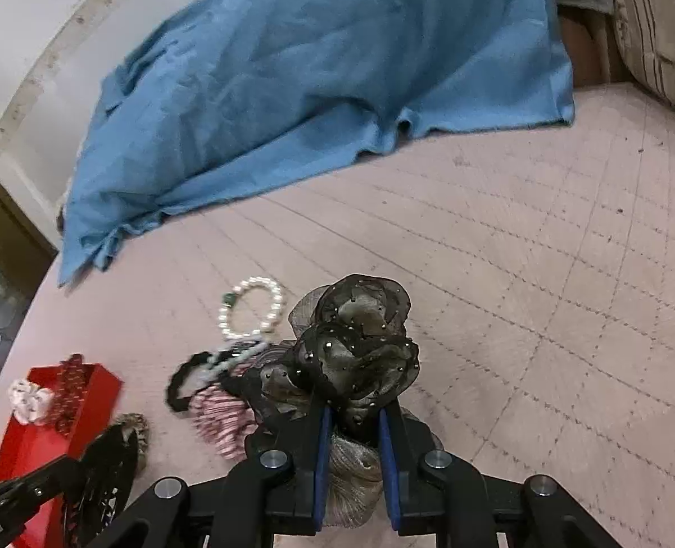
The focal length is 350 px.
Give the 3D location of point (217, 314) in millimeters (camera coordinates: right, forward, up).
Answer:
(-111, 303, -36)

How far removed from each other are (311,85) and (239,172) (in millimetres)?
161

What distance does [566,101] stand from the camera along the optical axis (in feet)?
1.017

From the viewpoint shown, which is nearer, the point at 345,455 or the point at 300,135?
the point at 345,455

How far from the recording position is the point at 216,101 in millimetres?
419

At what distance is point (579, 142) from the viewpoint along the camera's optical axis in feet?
0.894

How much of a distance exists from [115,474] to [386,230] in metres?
0.285

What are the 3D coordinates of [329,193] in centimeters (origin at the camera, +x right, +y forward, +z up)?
(-0.9, 36.8, 8.7)

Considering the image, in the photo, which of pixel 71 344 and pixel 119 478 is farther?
pixel 71 344

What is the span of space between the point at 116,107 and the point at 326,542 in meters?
0.912

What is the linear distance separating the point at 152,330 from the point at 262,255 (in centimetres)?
14.6

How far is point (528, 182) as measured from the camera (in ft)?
0.860

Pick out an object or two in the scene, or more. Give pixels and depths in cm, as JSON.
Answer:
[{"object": "grey sheer scrunchie", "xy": [355, 347], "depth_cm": 11.2}]

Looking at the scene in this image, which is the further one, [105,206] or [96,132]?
[96,132]

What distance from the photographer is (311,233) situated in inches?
12.93

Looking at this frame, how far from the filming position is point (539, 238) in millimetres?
218

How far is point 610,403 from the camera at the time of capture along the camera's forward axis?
0.416 feet

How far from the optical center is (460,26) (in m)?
0.336
